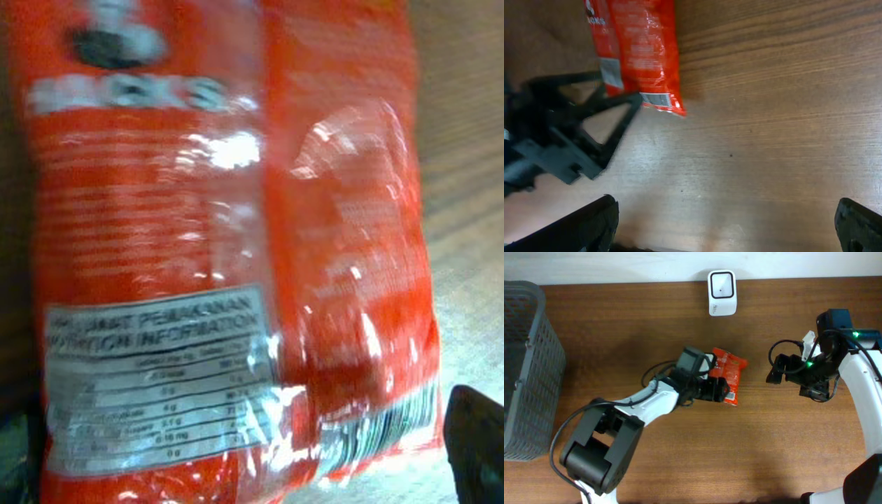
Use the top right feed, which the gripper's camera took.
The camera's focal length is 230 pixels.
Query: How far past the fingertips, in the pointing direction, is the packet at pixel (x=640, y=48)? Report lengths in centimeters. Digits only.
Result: 16.0
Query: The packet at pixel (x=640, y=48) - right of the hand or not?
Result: no
